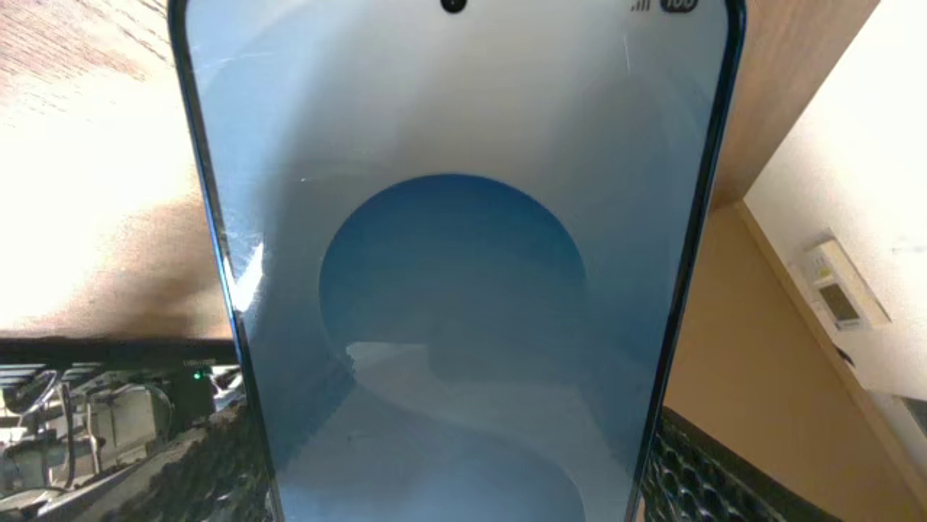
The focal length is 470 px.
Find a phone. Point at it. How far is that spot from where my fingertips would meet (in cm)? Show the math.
Where the fingertips would meet: pixel (460, 428), depth: about 9.5 cm
Phone: pixel (455, 145), depth: about 7.0 cm
Forward = object depth - fingertip depth = 7.0 - 9.5 = -2.5 cm
Right of the fingertips: about 0.0 cm
Down from the fingertips: about -5.1 cm
Distance = sqrt(forward^2 + right^2 + down^2) = sqrt((-2.5)^2 + 0.0^2 + (-5.1)^2) = 5.7 cm
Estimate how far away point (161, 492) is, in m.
0.06
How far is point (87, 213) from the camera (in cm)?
27.5
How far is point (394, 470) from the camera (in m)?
0.09
